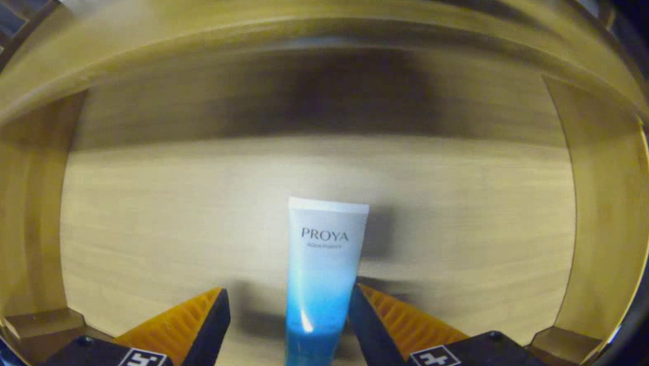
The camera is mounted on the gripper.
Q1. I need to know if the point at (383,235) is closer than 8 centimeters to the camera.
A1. No.

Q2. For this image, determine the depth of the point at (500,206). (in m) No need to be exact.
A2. The point at (500,206) sits about 0.17 meters away.

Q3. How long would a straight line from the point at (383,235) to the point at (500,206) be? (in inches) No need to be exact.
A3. They're about 4 inches apart.

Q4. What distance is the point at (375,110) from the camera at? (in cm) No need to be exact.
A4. About 18 centimeters.

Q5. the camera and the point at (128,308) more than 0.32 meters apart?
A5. No.

